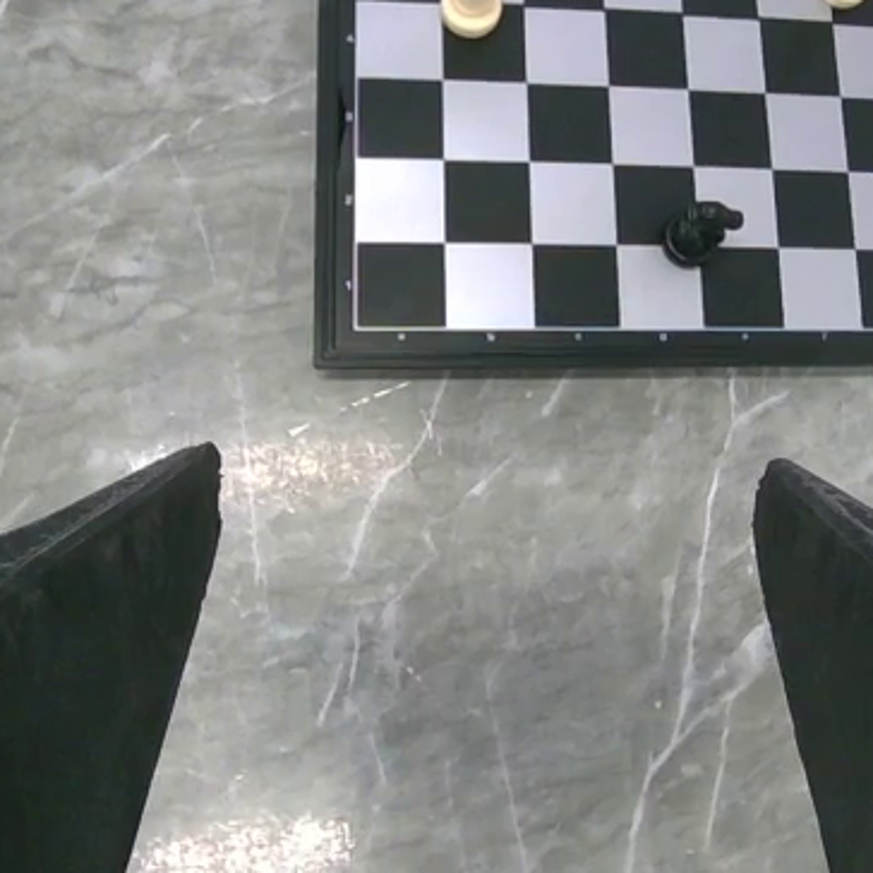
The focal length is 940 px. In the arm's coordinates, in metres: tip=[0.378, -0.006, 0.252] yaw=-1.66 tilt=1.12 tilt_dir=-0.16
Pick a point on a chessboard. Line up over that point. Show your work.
Chessboard: pixel (682, 68)
Spot straight below the gripper: (421, 536)
Gap right in the picture ≈ 0.103 m
Gap up in the picture ≈ 0.202 m
Picture right, in the arm's axes = (cos(yaw), sin(yaw)) = (cos(-1.66), sin(-1.66)) = (-0.089, -0.996)
Picture up, in the arm's axes = (-sin(yaw), cos(yaw)) = (0.996, -0.089)
Move = gap right * picture right + gap up * picture up = 0.103 * (-0.089, -0.996) + 0.202 * (0.996, -0.089) = (0.192, -0.121) m
Goal = tip + move = (0.378, -0.006) + (0.192, -0.121) = (0.570, -0.127) m
Length of the move = sqrt(0.192^2 + (-0.121)^2) = 0.227 m
Lined up to begin with (within 0.02 m)? 0.227 >= 0.02, so no
